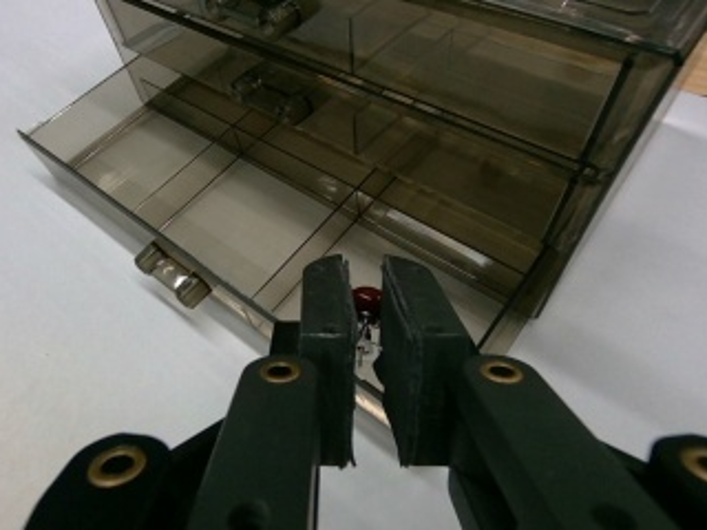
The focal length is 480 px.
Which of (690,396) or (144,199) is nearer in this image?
(690,396)

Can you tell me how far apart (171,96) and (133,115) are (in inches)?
1.35

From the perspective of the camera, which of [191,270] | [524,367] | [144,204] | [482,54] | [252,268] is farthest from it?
[144,204]

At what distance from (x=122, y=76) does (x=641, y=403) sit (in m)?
0.271

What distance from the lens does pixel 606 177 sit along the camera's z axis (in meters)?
0.120

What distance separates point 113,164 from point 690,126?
0.283m

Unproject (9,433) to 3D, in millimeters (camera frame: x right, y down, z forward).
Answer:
(-123, 61, 163)

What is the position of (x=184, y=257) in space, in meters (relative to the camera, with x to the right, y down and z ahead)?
(-0.060, -0.003, 0.168)

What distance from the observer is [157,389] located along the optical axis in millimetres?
171

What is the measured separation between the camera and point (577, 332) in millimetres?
178

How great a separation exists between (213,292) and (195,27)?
10.5cm

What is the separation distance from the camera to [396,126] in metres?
0.156

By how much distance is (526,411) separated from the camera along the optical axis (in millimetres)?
63

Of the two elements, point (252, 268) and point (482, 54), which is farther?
point (252, 268)

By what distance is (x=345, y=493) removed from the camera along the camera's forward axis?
149 mm

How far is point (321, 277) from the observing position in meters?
0.096

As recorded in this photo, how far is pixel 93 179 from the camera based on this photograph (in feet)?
0.769

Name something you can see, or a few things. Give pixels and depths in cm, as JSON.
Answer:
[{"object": "metal handle", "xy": [173, 274], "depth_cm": 17.8}, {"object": "drawer", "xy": [219, 208], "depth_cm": 21.9}]
